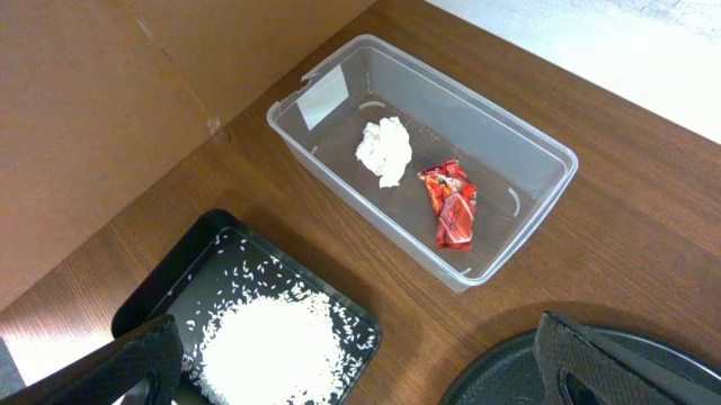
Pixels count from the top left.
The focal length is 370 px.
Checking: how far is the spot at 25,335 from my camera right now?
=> 17.9 in
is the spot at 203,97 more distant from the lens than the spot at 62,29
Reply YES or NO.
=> YES
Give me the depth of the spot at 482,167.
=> 19.2 in
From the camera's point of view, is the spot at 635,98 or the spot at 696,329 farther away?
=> the spot at 635,98
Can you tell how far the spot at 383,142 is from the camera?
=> 19.1 in
